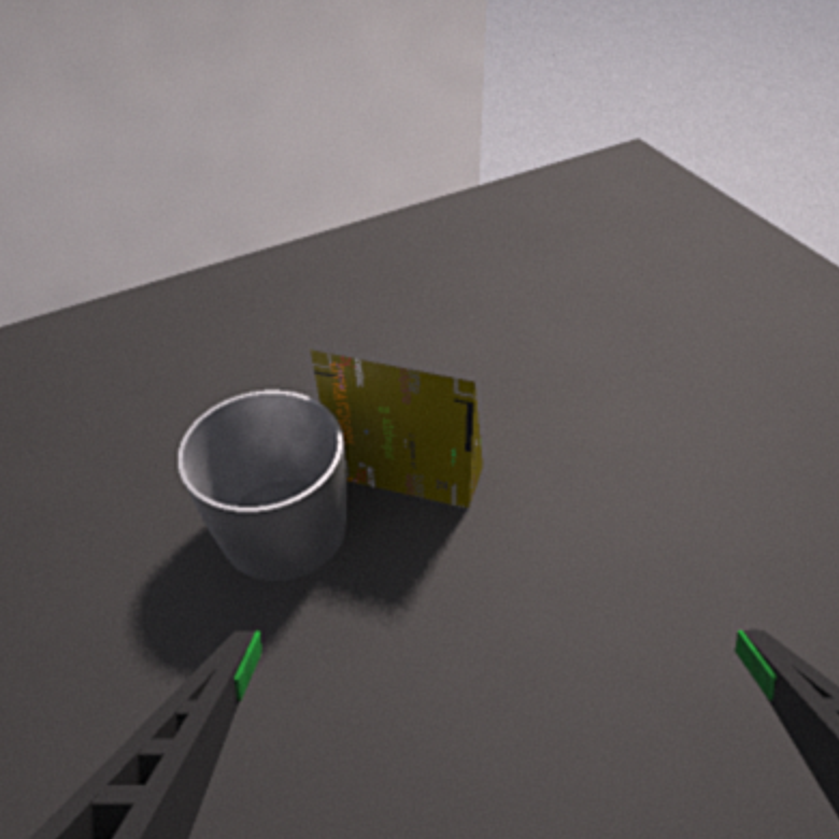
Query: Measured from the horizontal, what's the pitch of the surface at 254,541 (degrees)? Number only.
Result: 86
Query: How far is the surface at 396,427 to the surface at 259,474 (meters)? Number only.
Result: 0.083
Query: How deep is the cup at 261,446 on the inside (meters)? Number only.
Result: 0.059
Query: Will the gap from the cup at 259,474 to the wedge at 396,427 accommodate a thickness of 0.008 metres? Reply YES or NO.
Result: NO
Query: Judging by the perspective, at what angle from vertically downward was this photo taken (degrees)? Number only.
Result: 44
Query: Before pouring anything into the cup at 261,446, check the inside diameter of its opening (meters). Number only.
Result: 0.068
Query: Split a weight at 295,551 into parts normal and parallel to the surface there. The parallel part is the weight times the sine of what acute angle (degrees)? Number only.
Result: 85
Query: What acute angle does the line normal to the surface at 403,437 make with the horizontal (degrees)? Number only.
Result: 0
